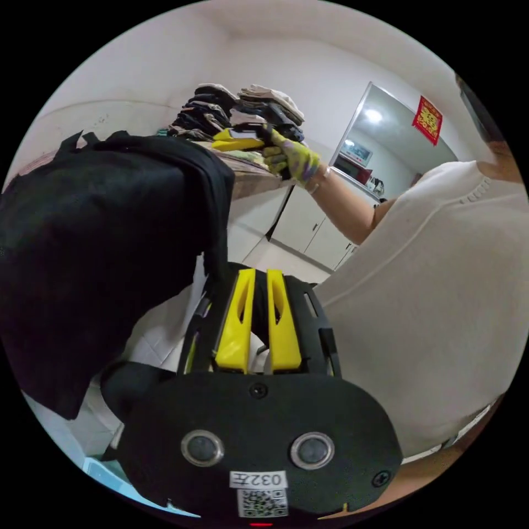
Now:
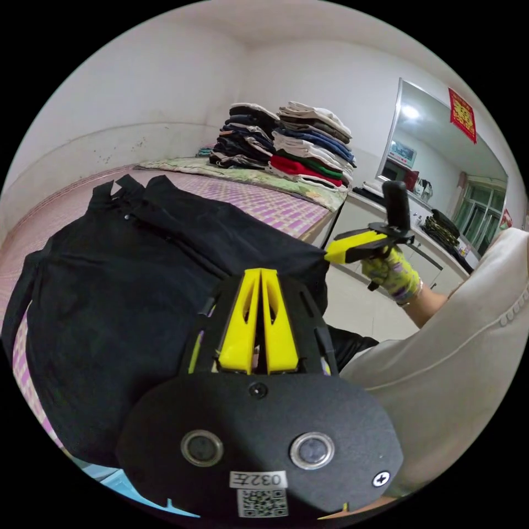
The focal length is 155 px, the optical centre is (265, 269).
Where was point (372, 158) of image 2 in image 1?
[325, 150]
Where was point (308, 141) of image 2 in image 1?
[262, 117]
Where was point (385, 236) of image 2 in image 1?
moved
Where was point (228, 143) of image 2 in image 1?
[187, 118]
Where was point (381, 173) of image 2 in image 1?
[333, 164]
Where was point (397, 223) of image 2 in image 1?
moved
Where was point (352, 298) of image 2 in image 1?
[301, 278]
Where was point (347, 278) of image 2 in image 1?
[296, 259]
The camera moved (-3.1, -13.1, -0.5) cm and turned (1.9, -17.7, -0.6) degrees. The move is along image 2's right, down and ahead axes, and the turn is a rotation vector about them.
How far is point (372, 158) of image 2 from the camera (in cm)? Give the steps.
Match in image 1: (325, 150)
Lens distortion: too large to triangulate
Estimated depth ≈ 110.0 cm
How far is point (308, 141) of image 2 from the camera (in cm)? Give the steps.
Match in image 1: (262, 117)
Lens distortion: too large to triangulate
Estimated depth ≈ 49.9 cm
